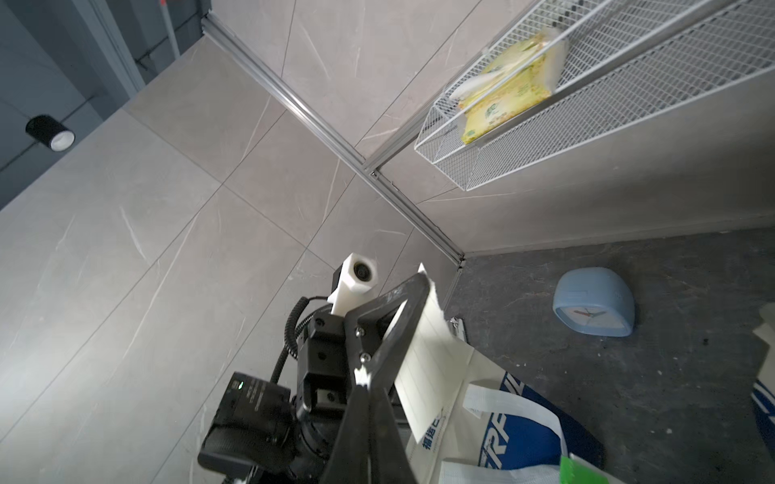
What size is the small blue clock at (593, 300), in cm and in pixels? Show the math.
Actual size: about 10.7 cm
Opposite edges: (592, 334), (596, 267)
Apparent size = sqrt((596 - 592)^2 + (334 - 267)^2) = 67 px
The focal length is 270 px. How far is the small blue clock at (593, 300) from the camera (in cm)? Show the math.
Distance from the camera = focal length * actual size / apparent size = 270 * 10.7 / 67 = 43.1 cm
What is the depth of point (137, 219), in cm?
58.8
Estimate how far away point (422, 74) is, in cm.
49.7
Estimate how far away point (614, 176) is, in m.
0.462
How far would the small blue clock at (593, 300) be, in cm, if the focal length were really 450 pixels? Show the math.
Distance from the camera = focal length * actual size / apparent size = 450 * 10.7 / 67 = 71.9 cm
